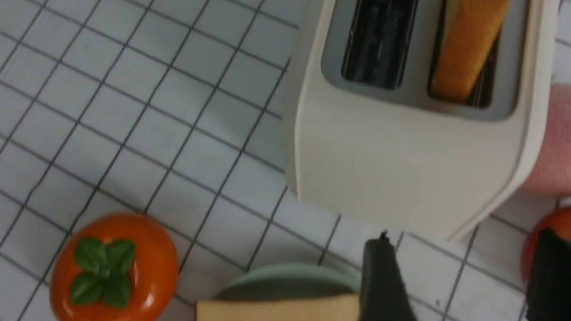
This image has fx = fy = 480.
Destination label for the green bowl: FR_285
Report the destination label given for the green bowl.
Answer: FR_285
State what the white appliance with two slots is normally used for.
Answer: It is used for toasting bread.
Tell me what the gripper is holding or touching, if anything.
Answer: The gripper doesn't appear to be holding anything; its dark, blurry fingers look open.
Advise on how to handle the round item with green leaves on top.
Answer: Grip it gently around its sides so that it isn't squashed or marked.
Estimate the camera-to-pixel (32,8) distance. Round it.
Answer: 0.47 m
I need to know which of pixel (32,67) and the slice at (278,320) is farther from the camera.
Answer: Pixel (32,67)
